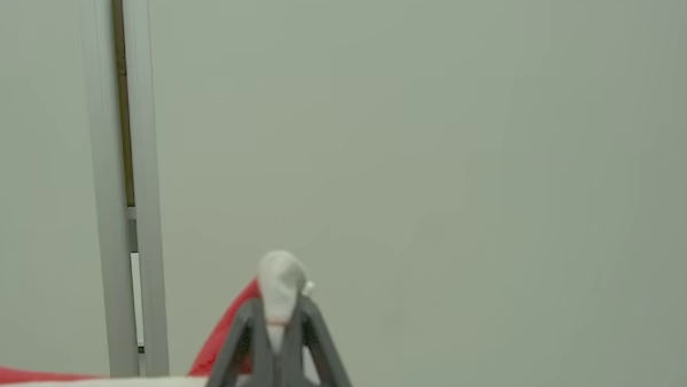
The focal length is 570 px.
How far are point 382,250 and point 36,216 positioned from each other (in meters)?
0.452

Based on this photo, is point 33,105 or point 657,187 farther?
point 657,187

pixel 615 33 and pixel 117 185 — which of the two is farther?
pixel 615 33

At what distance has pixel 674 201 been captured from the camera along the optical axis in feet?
2.568

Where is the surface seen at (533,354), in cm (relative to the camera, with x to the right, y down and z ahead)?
(24.4, 20.8, 75.2)

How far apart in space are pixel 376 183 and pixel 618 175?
0.995ft

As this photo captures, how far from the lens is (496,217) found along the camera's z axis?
754mm

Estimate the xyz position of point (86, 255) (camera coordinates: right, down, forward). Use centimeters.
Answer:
(-33.4, 7.9, 69.8)

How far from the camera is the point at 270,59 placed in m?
0.730

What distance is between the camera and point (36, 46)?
0.699m

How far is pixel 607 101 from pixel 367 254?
1.154 feet

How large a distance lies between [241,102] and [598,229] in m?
0.478

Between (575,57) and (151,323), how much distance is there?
0.629 meters

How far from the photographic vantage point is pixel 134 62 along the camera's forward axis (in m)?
0.710

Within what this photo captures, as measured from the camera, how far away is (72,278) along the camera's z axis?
2.279 feet

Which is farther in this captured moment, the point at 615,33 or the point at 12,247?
the point at 615,33

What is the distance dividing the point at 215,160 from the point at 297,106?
124mm

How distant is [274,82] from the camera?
72.9 cm

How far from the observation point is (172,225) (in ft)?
2.316

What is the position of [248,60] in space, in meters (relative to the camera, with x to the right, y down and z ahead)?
(-0.120, -0.165, 0.727)

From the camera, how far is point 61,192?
697mm
